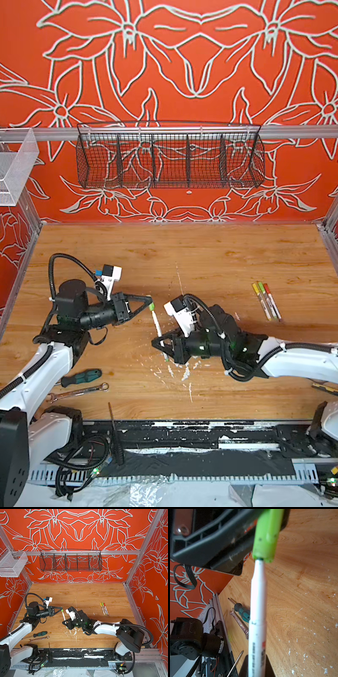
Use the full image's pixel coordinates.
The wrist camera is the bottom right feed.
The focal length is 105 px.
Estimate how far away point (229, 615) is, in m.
0.408
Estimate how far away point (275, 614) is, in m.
0.275
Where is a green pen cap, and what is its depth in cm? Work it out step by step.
Location: (266, 536)
Edges: (255, 531), (278, 536)
Size in the image = sqrt((278 - 255)^2 + (536 - 531)^2) = 24 px
Physical size ≈ 1.1 cm
Distance = focal length * physical size / size in the image = 105 * 1.1 / 24 = 4.8 cm
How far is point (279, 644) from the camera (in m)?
0.233
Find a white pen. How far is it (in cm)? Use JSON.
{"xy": [258, 606], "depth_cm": 5.4}
